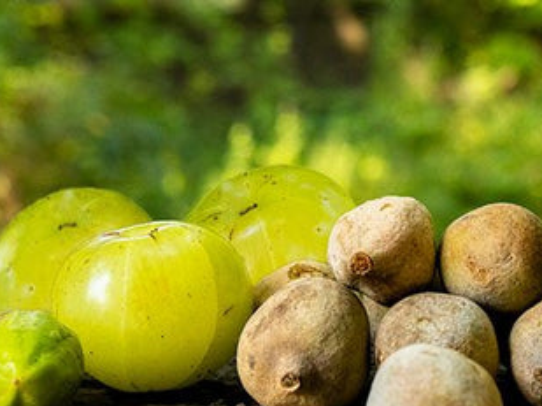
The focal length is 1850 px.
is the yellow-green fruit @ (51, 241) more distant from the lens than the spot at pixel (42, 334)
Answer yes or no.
yes
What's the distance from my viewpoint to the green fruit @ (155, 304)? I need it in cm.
Depth: 30.9 centimeters.
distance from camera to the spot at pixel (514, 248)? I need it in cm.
It's roughly 29.6 centimeters from the lens.
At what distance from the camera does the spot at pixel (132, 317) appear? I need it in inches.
12.2 inches, roughly.
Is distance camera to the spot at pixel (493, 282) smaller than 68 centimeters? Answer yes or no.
yes
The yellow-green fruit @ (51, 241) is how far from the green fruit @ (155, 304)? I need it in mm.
Around 39 millimeters.
